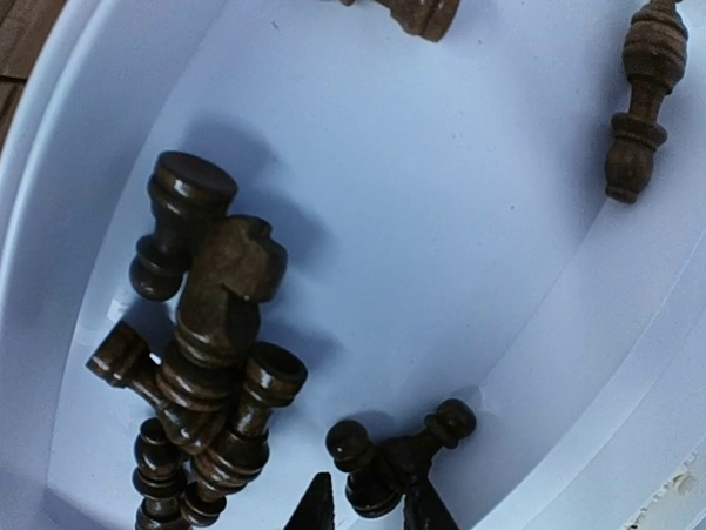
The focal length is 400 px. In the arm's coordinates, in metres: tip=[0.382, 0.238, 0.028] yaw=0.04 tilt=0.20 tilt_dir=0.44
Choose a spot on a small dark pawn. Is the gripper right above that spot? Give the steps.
Small dark pawn: at (190, 193)
Going straight down, the gripper lands at: (367, 486)
Error right in the image ≈ -0.029 m
Error up in the image ≈ 0.076 m
Image right, in the arm's axes = (cos(yaw), sin(yaw)) = (cos(0.04), sin(0.04)) = (0.999, 0.040)
Image up, in the arm's axes = (-sin(yaw), cos(yaw)) = (-0.040, 0.999)
Move = error right × image right + error up × image up = -0.029 × (0.999, 0.040) + 0.076 × (-0.040, 0.999) = (-0.032, 0.075) m
New position = tip + move = (0.382, 0.238) + (-0.032, 0.075) = (0.350, 0.313) m
Distance to move = √((-0.032)² + 0.075²) = 0.082 m
Lined up (within 0.02 m)? 0.082 ≥ 0.02, so no
